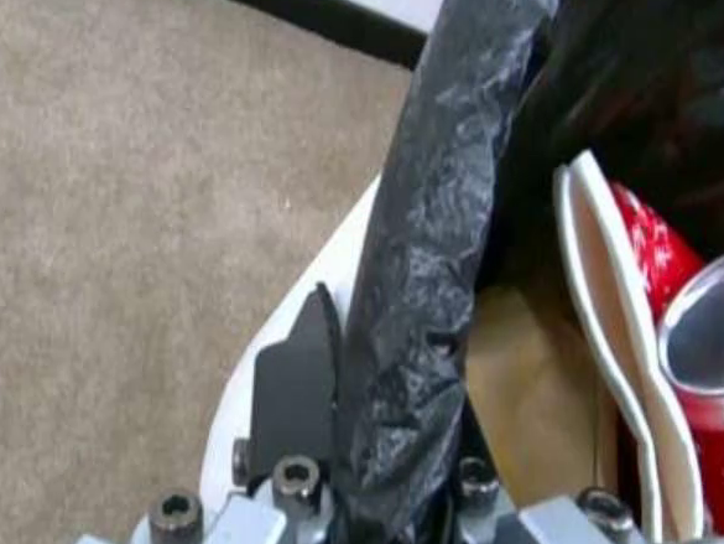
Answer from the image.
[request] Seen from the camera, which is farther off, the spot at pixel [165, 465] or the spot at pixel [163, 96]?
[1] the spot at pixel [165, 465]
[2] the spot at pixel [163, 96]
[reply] [2]
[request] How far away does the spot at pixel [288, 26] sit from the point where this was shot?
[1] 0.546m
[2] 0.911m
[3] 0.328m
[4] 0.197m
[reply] [2]
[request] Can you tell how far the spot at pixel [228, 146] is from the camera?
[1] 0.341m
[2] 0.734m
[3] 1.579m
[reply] [2]
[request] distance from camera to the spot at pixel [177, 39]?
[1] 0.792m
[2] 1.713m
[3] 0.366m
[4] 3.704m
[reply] [1]
